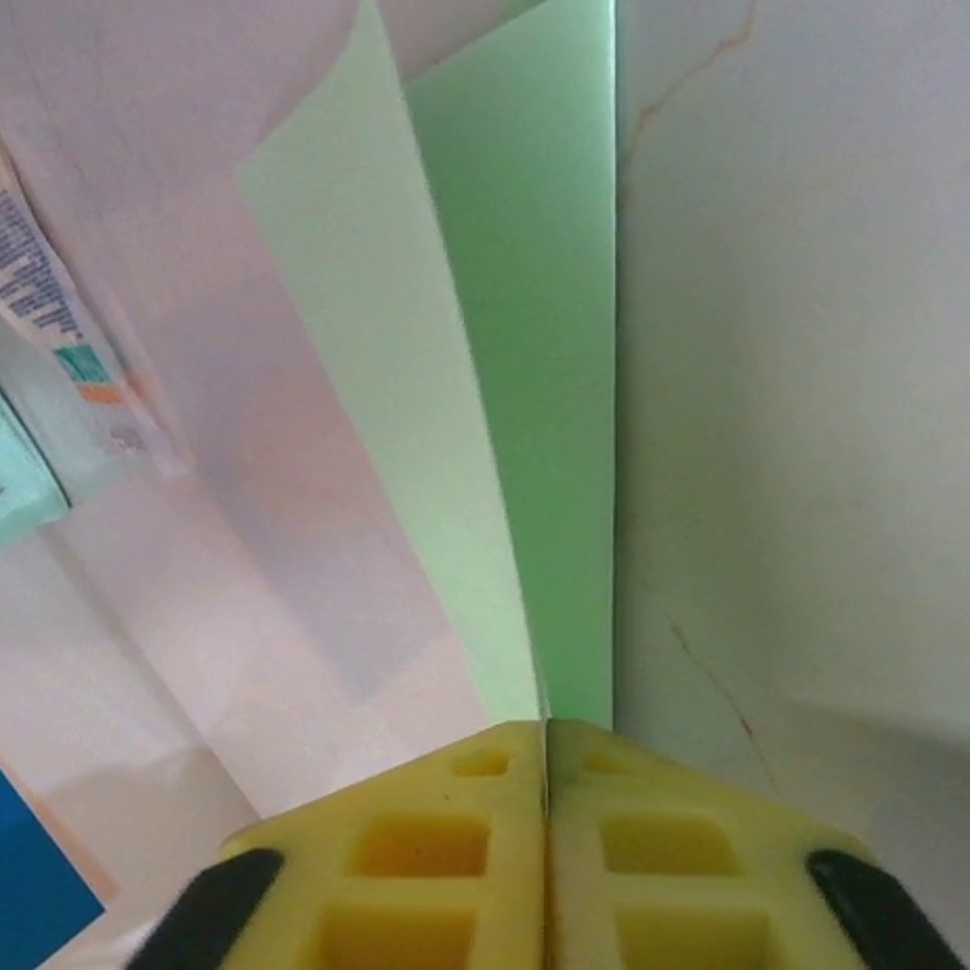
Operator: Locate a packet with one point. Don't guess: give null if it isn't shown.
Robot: x=5, y=257
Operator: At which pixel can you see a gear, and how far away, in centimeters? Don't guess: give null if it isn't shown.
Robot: null
